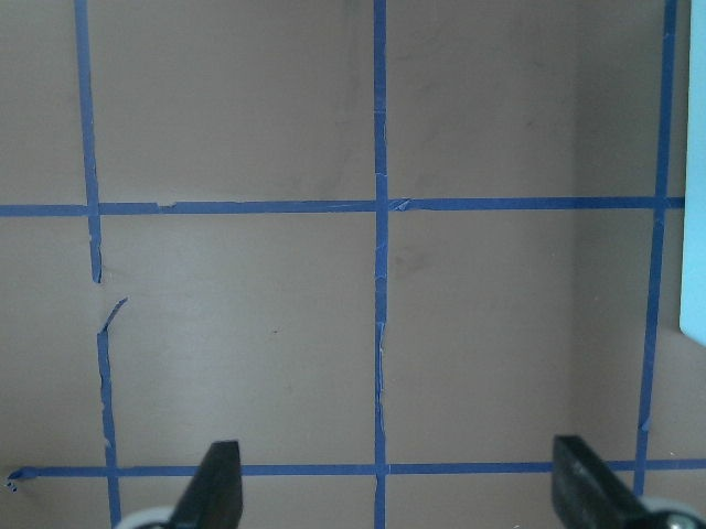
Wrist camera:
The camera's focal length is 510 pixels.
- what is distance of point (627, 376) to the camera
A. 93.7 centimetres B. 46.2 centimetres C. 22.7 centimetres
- B. 46.2 centimetres
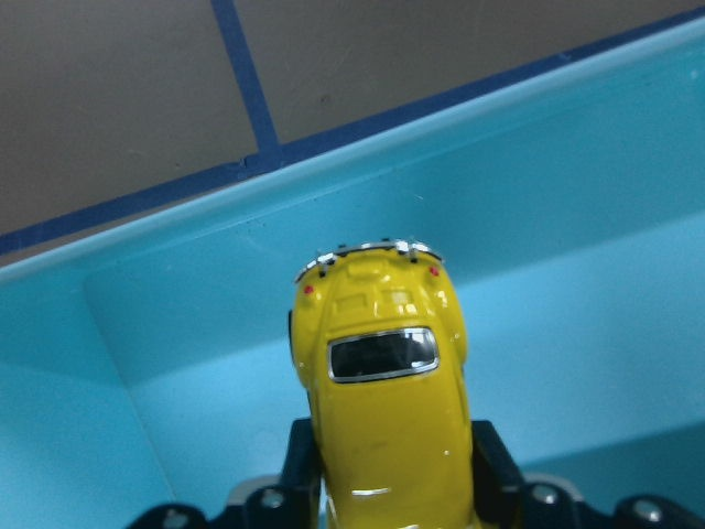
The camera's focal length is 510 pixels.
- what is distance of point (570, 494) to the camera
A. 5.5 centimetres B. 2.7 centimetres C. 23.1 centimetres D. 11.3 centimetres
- D. 11.3 centimetres
